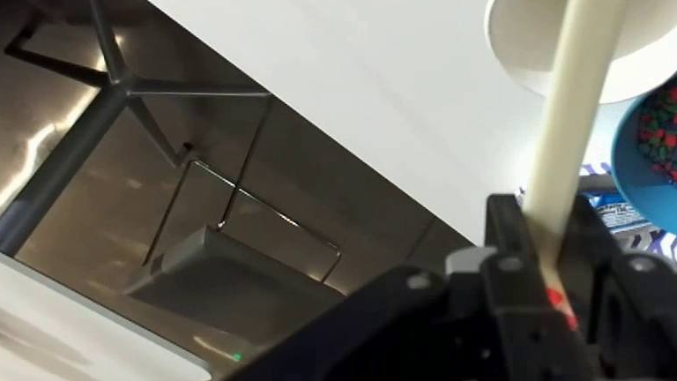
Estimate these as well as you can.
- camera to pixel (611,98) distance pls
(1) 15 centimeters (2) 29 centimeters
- 2
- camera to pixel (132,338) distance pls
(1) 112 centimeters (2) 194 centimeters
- 1
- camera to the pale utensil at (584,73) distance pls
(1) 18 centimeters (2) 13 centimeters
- 2
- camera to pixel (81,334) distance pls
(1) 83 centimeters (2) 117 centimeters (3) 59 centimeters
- 2
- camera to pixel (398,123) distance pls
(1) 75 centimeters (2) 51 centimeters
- 2
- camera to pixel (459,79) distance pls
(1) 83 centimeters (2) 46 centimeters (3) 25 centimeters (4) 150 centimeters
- 2
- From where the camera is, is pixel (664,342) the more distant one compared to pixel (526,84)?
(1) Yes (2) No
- 2
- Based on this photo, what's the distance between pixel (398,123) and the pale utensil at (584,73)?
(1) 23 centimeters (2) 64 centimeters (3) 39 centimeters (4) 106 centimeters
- 3
